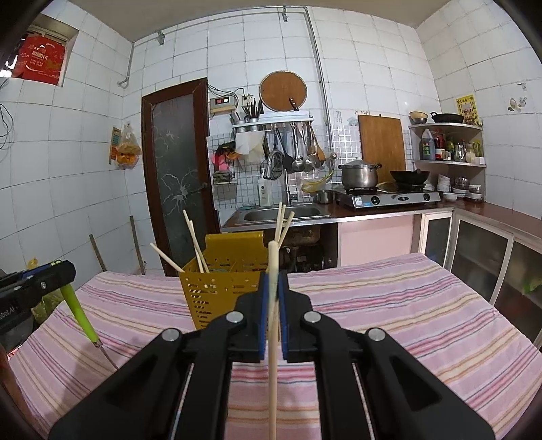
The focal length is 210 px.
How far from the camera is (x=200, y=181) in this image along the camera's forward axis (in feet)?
5.276

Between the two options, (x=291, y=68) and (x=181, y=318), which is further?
(x=291, y=68)

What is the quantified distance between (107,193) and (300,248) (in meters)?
1.611

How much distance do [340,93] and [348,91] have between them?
0.079 metres

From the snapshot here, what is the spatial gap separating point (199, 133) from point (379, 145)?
1.480 metres

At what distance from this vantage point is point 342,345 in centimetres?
5.7

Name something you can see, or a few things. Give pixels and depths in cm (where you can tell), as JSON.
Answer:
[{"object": "sink counter", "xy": [308, 211]}, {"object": "holder", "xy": [220, 291], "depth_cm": 29.8}, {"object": "single wooden chopstick", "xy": [273, 355], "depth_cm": 10.4}]

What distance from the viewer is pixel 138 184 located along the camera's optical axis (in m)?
1.598

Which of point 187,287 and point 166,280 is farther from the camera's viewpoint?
point 166,280

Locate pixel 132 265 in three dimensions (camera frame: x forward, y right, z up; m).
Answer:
(1.602, -1.300, -0.409)

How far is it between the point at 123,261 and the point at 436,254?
8.220ft

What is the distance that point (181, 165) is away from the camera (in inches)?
62.27

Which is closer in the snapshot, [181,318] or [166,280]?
[181,318]

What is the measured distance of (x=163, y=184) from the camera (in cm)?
162.2

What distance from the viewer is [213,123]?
1.478 metres

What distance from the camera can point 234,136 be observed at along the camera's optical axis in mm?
1479

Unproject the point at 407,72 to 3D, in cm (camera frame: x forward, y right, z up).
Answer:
(132.3, 134.2, 148.0)

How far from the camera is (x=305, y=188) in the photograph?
5.064 feet
